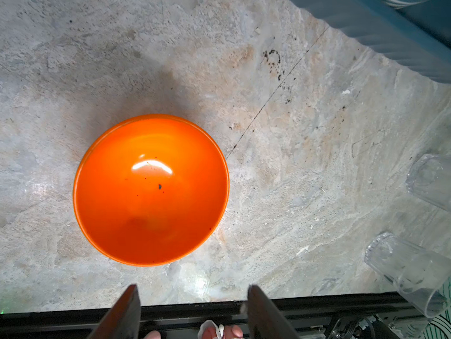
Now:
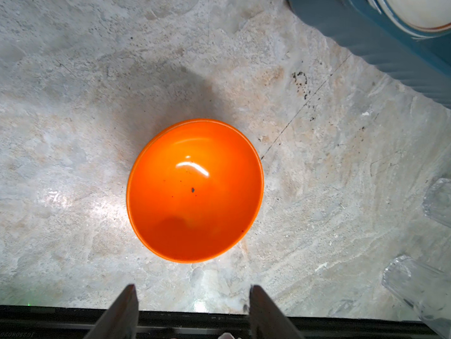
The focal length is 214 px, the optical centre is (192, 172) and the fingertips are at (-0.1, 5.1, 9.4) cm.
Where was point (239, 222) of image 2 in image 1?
[207, 219]
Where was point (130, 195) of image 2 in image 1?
[78, 203]
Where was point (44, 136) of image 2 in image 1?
out of view
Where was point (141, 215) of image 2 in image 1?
[94, 223]
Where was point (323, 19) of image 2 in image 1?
out of view
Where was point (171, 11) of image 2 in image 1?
out of view
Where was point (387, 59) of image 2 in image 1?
[366, 32]
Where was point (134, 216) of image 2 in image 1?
[86, 224]
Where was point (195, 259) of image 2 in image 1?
[164, 260]
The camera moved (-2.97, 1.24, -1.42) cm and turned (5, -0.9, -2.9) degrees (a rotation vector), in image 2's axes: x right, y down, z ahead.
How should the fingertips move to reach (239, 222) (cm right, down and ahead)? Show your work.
In image 1: (207, 219)
Lens distortion: small
Without the rotation = (207, 219) rotated by (-5, 0.9, 2.9) degrees = (208, 240)
Shift in x = 208 - 239 = -31 px
Pixels from centre = 208 - 192 = 16 px
Depth = (focal length * move right - pixels from centre * move ahead) / shift = (214 * (-2.97) - 16 * (-1.42)) / (-31) = (-635.58 - (-22.72)) / (-31) = -612.86 / (-31) = 19.8 cm
Right of the camera: about 4.4 cm
Down from the camera: about 4.3 cm
From the fingertips = (right, down, depth) - fingertips = (4.4, 4.3, 19.8) - (-0.1, 5.1, 9.4) = (4.5, -0.8, 10.4) cm
Between the fingers? no
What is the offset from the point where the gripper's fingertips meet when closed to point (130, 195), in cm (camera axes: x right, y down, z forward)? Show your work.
In image 1: (78, 203)
Lens distortion: small
Without the rotation = (78, 203) rotated by (-5, 0.9, 2.9) degrees = (79, 216)
Shift in x = 79 - 130 = -51 px
Pixels from centre = 79 - 192 = -113 px
Depth = (focal length * move right - pixels from centre * move ahead) / shift = (214 * (-2.97) - (-113) * (-1.42)) / (-51) = (-635.58 - 160.46) / (-51) = -796.04 / (-51) = 15.6 cm
Right of the camera: about -4.5 cm
Down from the camera: about 1.5 cm
From the fingertips = (right, down, depth) - fingertips = (-4.5, 1.5, 15.6) - (-0.1, 5.1, 9.4) = (-4.4, -3.6, 6.2) cm
Between the fingers? no
